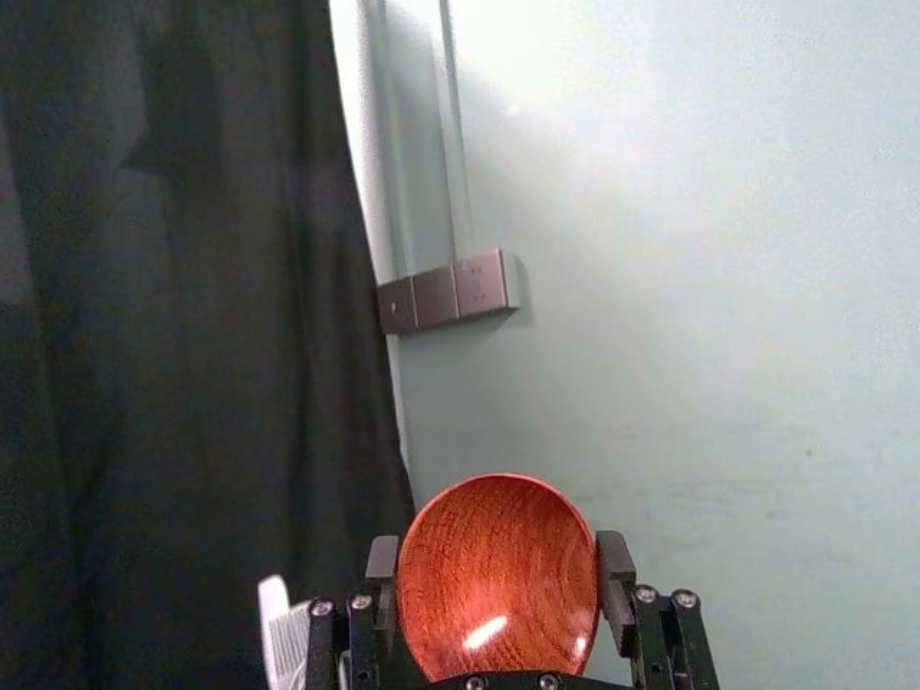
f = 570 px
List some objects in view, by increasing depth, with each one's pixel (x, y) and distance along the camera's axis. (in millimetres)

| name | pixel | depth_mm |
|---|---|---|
| wall switch panel | [486, 283] | 822 |
| black curtain | [196, 401] | 828 |

